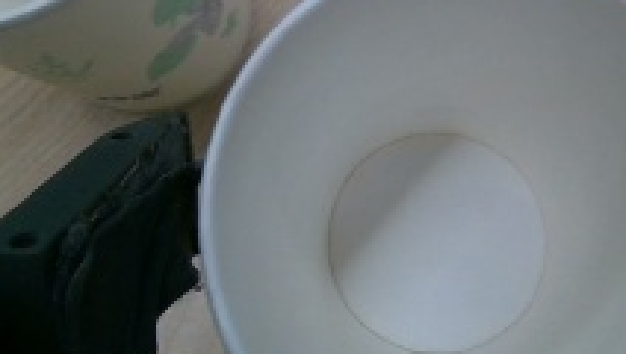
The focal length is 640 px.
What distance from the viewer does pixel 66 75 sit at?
122 millimetres

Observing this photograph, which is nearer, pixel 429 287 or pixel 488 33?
pixel 488 33

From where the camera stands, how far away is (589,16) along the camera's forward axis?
8.7cm

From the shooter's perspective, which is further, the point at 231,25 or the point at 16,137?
the point at 16,137

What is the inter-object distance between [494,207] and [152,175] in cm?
9.5

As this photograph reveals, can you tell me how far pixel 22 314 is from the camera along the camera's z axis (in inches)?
2.76

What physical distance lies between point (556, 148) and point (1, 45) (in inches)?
3.93

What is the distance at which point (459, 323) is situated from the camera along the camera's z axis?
0.496 feet

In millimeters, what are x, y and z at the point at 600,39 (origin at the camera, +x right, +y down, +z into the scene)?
(42, -20, 89)

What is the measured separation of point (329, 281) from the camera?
150 millimetres

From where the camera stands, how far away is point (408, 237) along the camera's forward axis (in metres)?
0.158

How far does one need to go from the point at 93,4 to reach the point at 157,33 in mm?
23

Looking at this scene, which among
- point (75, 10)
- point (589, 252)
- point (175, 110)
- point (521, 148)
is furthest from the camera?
point (175, 110)

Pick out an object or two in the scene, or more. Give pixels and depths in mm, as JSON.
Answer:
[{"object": "upright white paper cup", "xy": [441, 237], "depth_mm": 157}]

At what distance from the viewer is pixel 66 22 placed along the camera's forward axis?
3.83 inches

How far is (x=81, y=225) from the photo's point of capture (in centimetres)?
7.3

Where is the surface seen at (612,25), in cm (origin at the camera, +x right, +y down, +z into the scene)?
(4.2, -2.1, 8.5)

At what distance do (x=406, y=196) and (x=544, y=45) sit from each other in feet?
0.225
